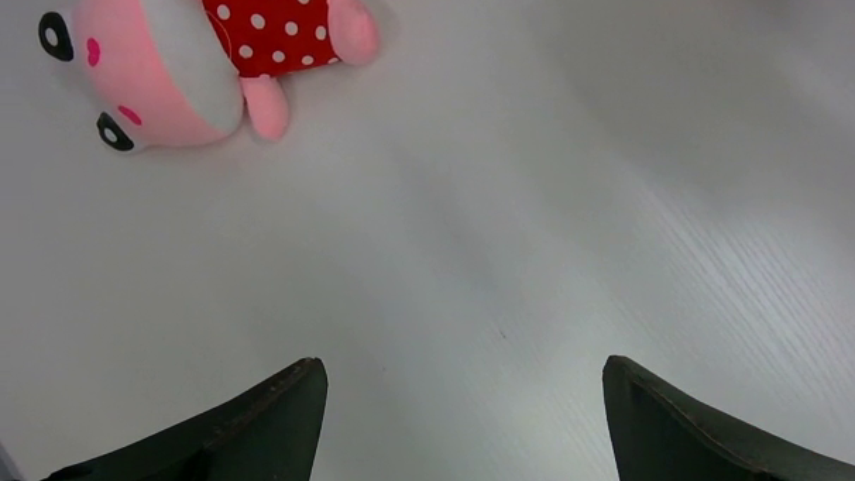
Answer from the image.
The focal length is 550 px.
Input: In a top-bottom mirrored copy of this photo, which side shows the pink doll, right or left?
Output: left
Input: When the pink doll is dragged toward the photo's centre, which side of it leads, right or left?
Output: right
